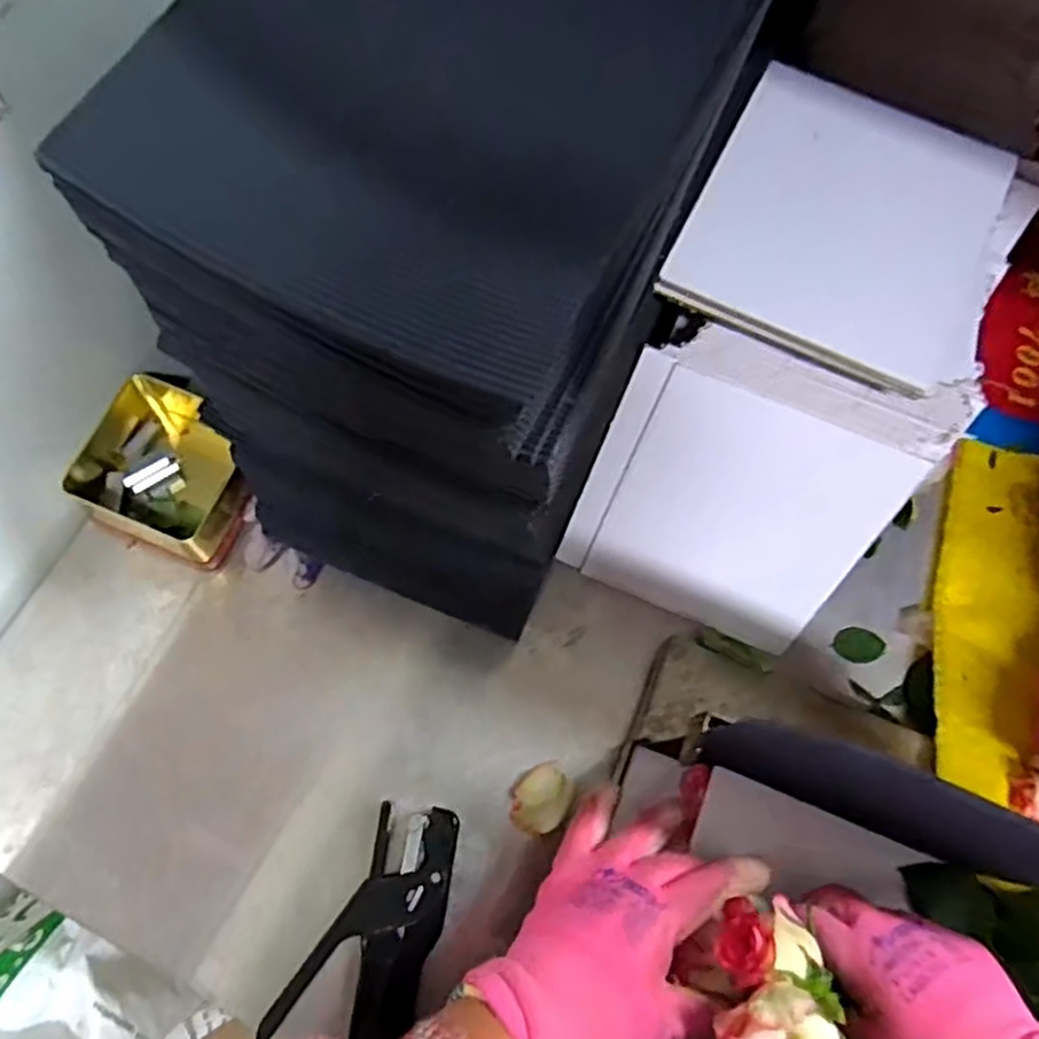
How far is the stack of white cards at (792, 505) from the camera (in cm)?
50.4
